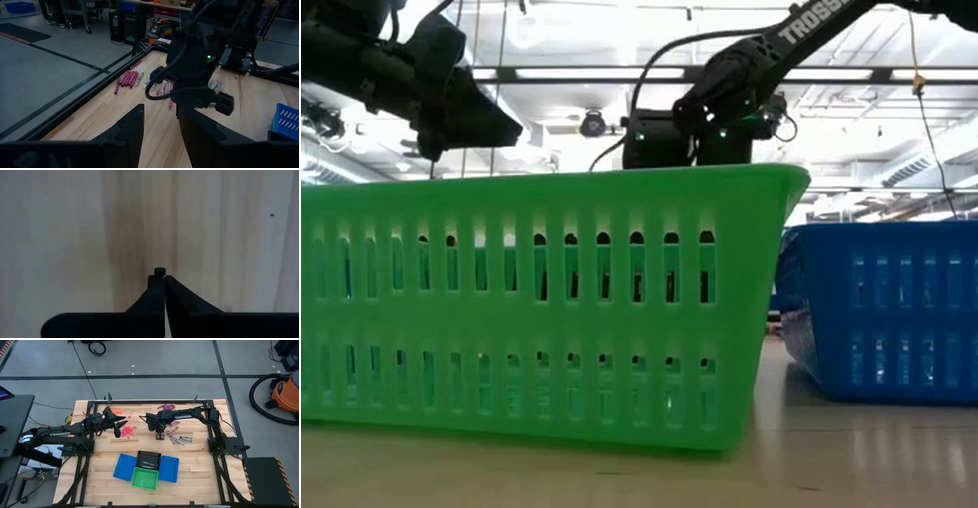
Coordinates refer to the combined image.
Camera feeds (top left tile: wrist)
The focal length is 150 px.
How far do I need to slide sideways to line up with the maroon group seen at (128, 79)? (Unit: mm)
left: 83mm

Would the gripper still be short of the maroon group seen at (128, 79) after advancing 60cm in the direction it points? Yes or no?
no

